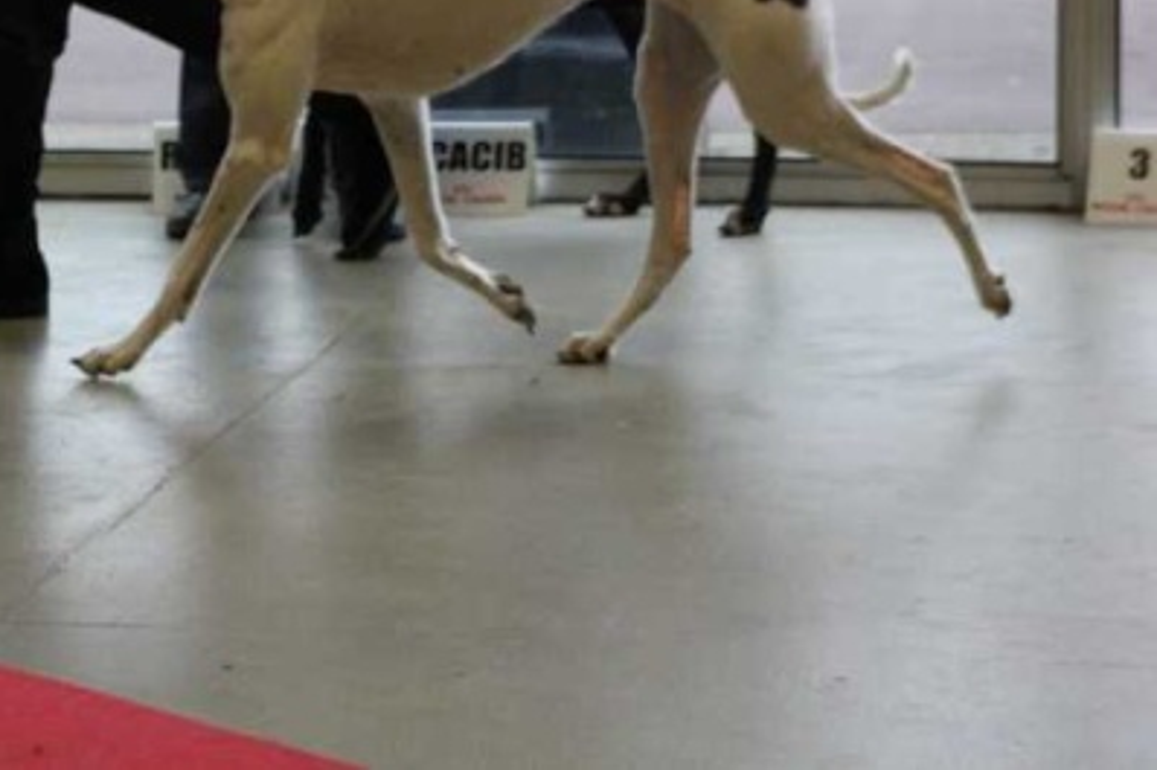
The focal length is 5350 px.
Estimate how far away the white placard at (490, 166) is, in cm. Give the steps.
Endpoints: (434, 158), (537, 158)
Physical size ≈ 18.4 cm
Size in the image = 537 - 434 = 103 px
Distance from the camera = focal length * physical size / size in the image = 5350 * 18.4 / 103 = 955.7 cm
